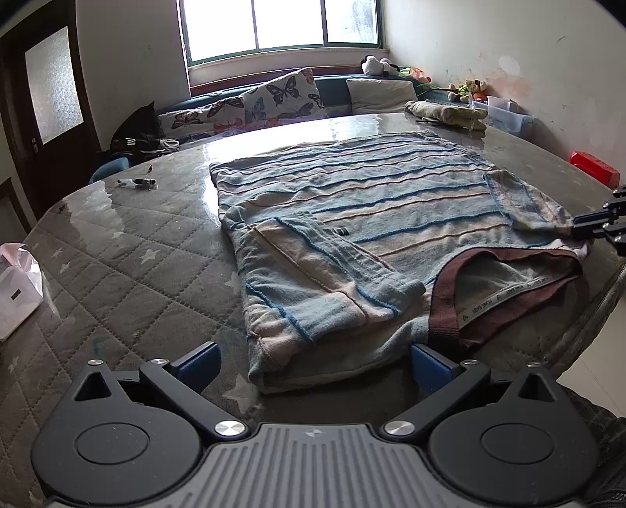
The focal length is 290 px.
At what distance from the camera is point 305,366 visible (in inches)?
6.01

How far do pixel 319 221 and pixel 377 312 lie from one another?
0.111 metres

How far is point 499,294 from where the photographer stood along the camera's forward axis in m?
0.183

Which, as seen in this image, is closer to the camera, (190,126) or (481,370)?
(481,370)

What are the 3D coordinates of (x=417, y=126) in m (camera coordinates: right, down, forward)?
(0.241, -0.352, 0.598)

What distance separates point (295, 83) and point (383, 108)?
0.695 meters

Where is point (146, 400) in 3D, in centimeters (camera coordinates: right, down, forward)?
(-5.8, 4.3, 8.1)

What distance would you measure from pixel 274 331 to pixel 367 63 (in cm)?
258.9

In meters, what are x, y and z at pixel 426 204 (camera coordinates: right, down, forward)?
(0.118, -0.075, 0.289)

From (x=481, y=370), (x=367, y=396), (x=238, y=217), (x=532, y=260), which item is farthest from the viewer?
(x=238, y=217)

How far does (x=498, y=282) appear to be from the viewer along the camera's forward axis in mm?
193

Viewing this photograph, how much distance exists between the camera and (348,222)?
0.273 meters

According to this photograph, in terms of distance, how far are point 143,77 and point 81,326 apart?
2177mm

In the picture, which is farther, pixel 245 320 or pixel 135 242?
pixel 135 242

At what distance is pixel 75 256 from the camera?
287mm

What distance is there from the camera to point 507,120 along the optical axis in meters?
1.388

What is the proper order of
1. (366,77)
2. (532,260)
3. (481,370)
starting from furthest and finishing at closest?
(366,77), (532,260), (481,370)

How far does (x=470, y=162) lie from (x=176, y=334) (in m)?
0.452

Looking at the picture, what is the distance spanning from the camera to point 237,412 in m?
0.145

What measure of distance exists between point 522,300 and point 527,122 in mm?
1970

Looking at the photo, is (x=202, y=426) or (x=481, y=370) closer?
(x=202, y=426)

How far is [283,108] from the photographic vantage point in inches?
70.24

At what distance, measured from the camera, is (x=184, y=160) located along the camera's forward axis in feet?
1.707
